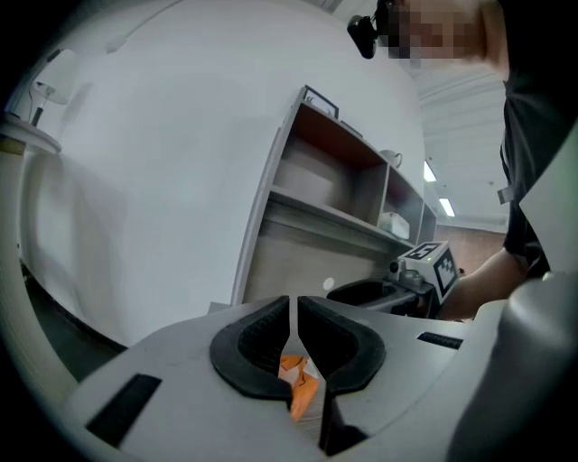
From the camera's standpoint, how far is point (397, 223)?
37.4 cm

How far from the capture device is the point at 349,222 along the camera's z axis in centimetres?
33.7

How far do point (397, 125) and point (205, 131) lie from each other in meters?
0.927

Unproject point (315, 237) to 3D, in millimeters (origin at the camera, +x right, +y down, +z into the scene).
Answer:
(75, 23, 424)

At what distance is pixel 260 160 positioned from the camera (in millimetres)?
340

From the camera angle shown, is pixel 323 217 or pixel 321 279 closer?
pixel 323 217

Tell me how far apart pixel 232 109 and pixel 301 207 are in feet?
1.133

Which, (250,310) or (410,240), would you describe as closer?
(250,310)

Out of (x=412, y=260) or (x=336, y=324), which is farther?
(x=412, y=260)

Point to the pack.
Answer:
[297, 374]

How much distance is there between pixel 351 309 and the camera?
0.081 m

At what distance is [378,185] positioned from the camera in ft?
1.179

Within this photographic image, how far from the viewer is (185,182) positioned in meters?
0.286

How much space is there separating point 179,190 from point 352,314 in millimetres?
415

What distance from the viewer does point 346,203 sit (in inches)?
17.92

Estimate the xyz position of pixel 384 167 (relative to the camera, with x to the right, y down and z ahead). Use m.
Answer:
(0.281, -0.192, 0.347)

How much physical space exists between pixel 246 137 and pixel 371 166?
395 millimetres

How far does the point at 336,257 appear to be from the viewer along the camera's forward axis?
0.465 metres
